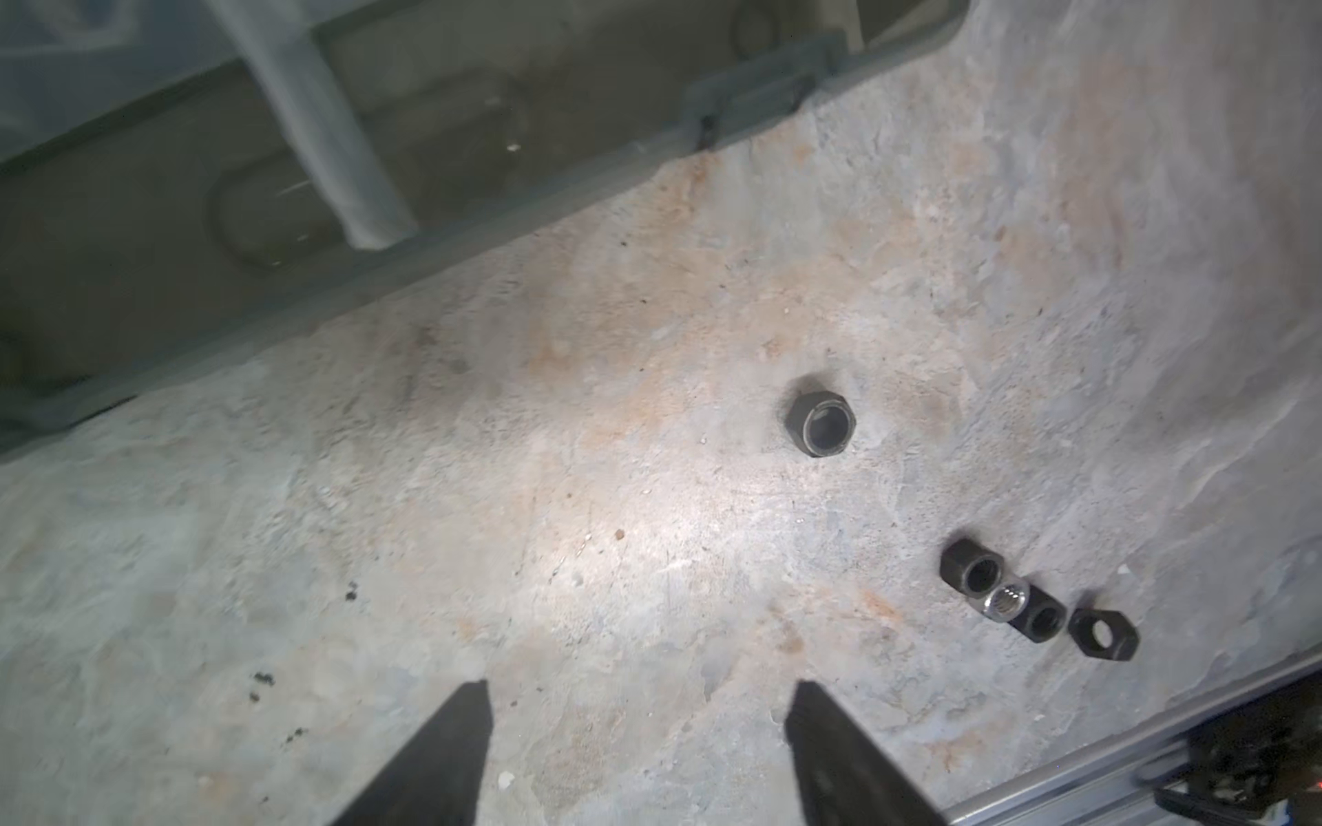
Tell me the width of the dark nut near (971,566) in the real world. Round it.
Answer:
Looks like 3 cm.
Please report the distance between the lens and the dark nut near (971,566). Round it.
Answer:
It's roughly 20 cm from the lens.
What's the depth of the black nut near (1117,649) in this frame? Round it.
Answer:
It's about 22 cm away.
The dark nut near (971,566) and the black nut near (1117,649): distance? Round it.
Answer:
Around 9 cm.
